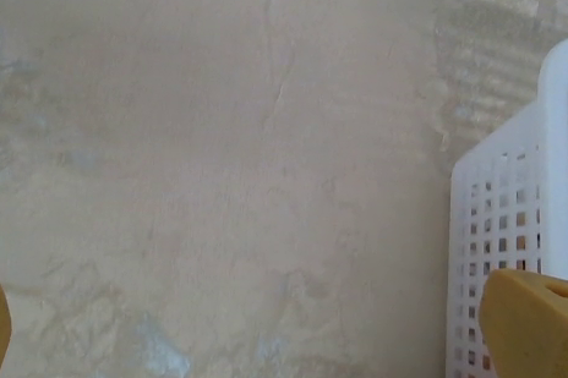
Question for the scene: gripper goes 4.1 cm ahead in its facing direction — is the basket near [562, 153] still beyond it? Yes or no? yes
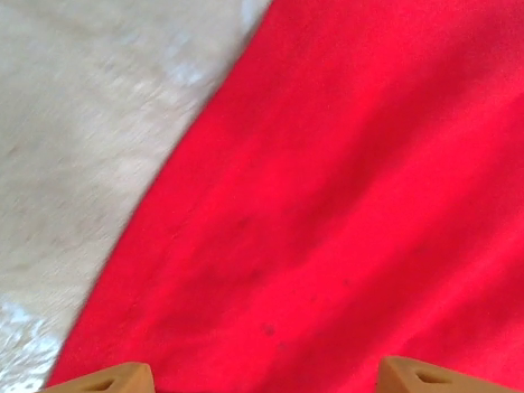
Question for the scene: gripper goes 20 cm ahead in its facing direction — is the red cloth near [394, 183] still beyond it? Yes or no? no
